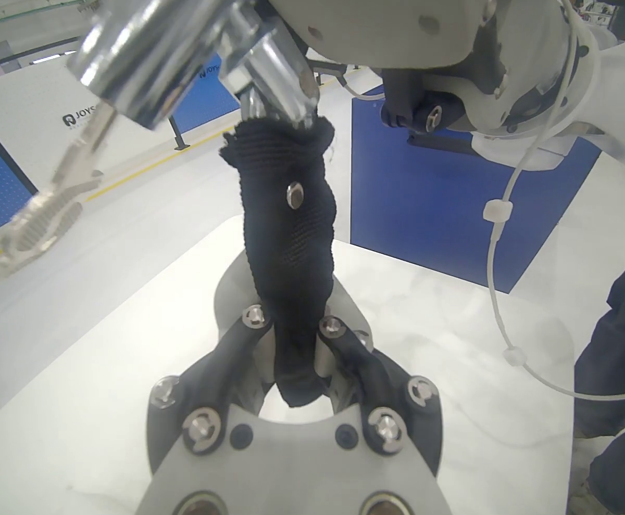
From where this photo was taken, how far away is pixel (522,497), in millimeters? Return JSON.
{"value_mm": 197}

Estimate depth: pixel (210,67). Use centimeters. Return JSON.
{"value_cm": 274.3}

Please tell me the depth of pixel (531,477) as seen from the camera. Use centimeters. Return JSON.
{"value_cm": 20.6}

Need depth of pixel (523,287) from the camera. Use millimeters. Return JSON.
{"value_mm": 1105}

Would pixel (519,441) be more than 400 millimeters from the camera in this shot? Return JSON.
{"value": false}

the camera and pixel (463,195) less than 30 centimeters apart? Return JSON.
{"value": false}

